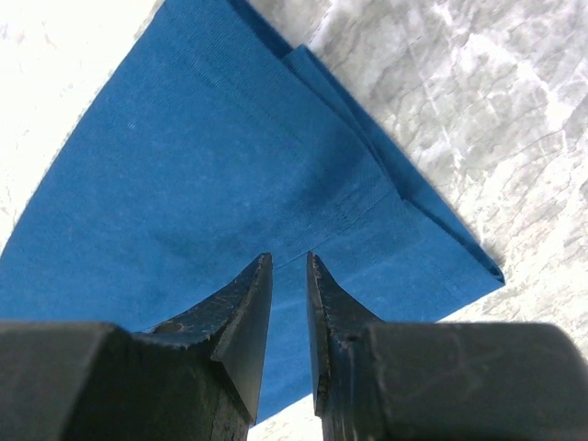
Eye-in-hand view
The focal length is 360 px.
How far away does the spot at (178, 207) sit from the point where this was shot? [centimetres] Its depth is about 18.2 centimetres.
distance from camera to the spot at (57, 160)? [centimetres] Its depth is about 16.4 centimetres.
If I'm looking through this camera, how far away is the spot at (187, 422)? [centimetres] Close to 6.1 centimetres.
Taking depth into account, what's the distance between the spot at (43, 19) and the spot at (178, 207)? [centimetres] approx 9.1 centimetres
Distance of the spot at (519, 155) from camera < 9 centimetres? no
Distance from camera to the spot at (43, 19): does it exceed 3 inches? yes
